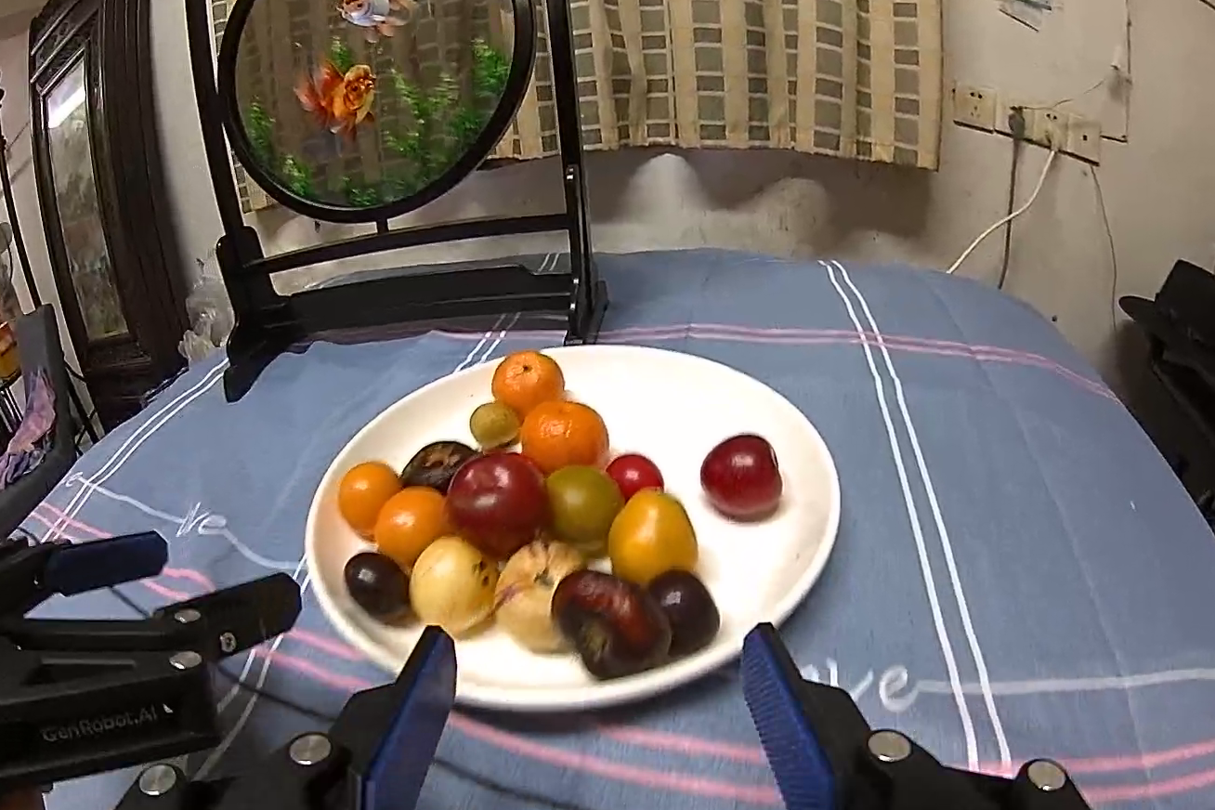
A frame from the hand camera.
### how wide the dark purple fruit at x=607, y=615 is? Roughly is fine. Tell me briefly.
Close to 30 mm.

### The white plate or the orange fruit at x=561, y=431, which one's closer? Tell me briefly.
The orange fruit is closer to the camera.

